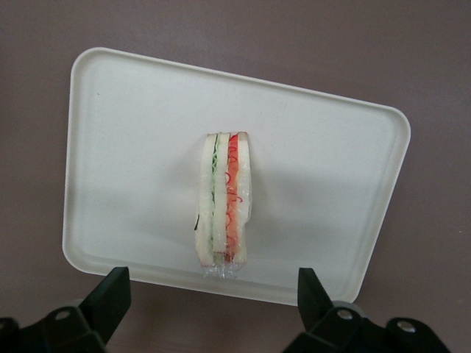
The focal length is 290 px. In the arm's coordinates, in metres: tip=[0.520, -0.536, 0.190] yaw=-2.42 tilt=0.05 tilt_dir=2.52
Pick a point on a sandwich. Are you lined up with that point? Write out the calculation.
Sandwich: pixel (223, 205)
Spot straight below the gripper: (222, 210)
Offset right in the picture ≈ 0.000 m
Offset up in the picture ≈ 0.004 m
Picture right, in the arm's axes = (cos(yaw), sin(yaw)) = (cos(-2.42), sin(-2.42)) = (-0.751, -0.661)
Picture up, in the arm's axes = (-sin(yaw), cos(yaw)) = (0.661, -0.751)
Move = offset right * picture right + offset up * picture up = 0.000 * (-0.751, -0.661) + 0.004 * (0.661, -0.751) = (0.003, -0.003) m
Goal = tip + move = (0.520, -0.536) + (0.003, -0.003) = (0.523, -0.539) m
Distance to move = sqrt(0.003^2 + (-0.003)^2) = 0.004 m
Lined up (within 0.02 m)? 0.004 < 0.02, so yes
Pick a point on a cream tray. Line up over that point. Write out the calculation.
Cream tray: pixel (133, 146)
Spot straight below the gripper: (222, 210)
Offset right in the picture ≈ -0.104 m
Offset up in the picture ≈ 0.056 m
Picture right, in the arm's axes = (cos(yaw), sin(yaw)) = (cos(-2.42), sin(-2.42)) = (-0.751, -0.661)
Picture up, in the arm's axes = (-sin(yaw), cos(yaw)) = (0.661, -0.751)
Move = offset right * picture right + offset up * picture up = -0.104 * (-0.751, -0.661) + 0.056 * (0.661, -0.751) = (0.115, 0.027) m
Goal = tip + move = (0.520, -0.536) + (0.115, 0.027) = (0.635, -0.509) m
Distance to move = sqrt(0.115^2 + 0.027^2) = 0.118 m
Lined up before moving (within 0.02 m)? 0.118 >= 0.02, so no
